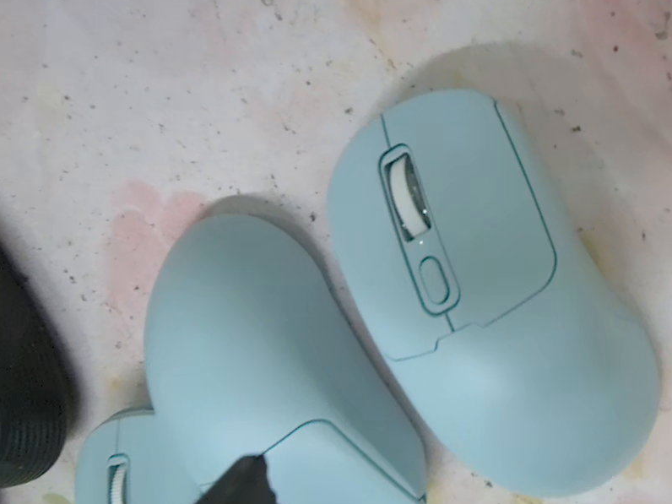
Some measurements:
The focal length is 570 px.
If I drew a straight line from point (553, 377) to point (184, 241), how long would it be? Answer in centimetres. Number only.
11.7
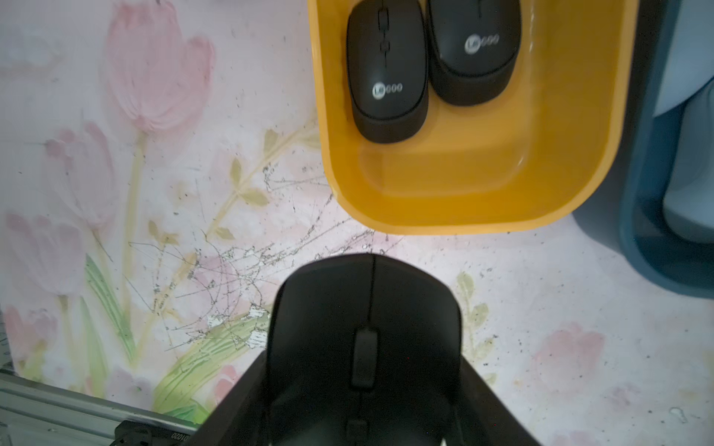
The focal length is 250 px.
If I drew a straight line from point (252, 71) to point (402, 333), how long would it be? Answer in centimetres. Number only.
23.5
